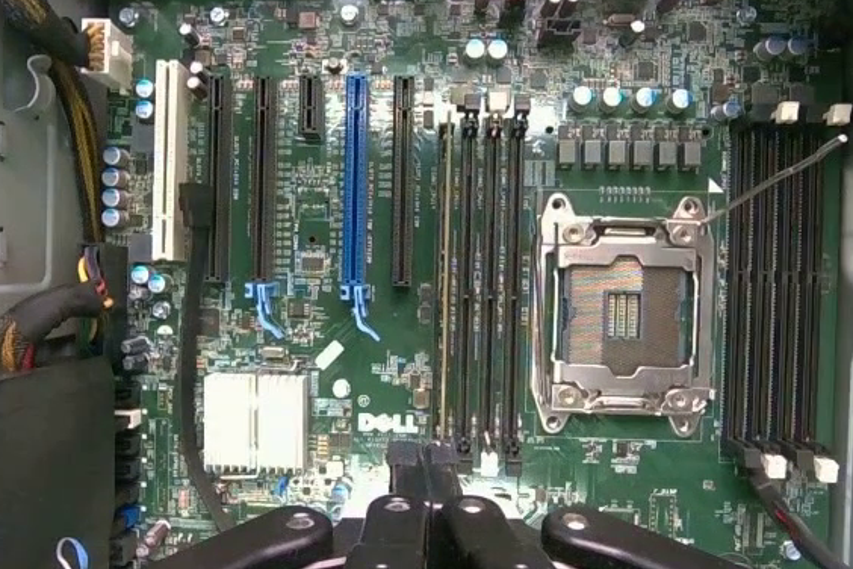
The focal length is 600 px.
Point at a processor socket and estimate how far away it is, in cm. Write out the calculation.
Location: (623, 285)
Endpoints: (620, 413), (624, 218)
Span in pixels = √((624 − 620)² + (413 − 218)²) = 195 px
Physical span ≈ 8.3 cm
Distance = focal length × physical span / span in pixels = 600 × 8.3 / 195 = 25.5 cm
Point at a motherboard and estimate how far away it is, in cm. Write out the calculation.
Location: (472, 248)
Endpoints: (132, 259), (835, 268)
Span in pixels = √((835 − 132)² + (268 − 259)²) = 703 px
Physical span ≈ 30.8 cm
Distance = focal length × physical span / span in pixels = 600 × 30.8 / 703 = 26.3 cm
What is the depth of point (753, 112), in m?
0.238
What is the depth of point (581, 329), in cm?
25.7
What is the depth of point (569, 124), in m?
0.259
